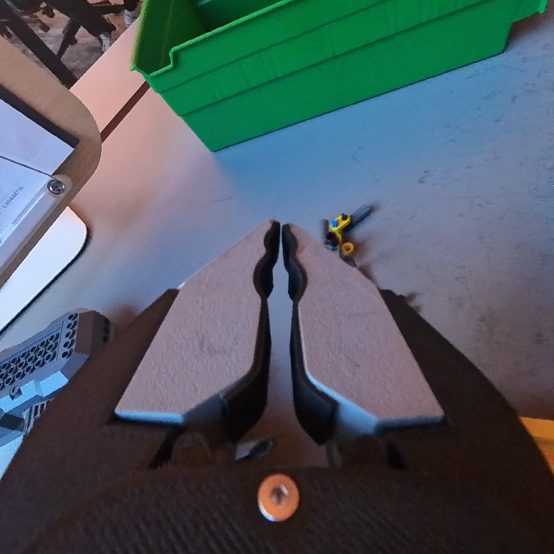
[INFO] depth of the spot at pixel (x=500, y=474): 6cm.
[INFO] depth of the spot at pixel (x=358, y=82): 27cm.
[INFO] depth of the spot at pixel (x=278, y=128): 31cm.
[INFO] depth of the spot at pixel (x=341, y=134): 29cm.
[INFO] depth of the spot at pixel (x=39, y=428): 6cm.
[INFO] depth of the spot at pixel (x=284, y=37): 23cm.
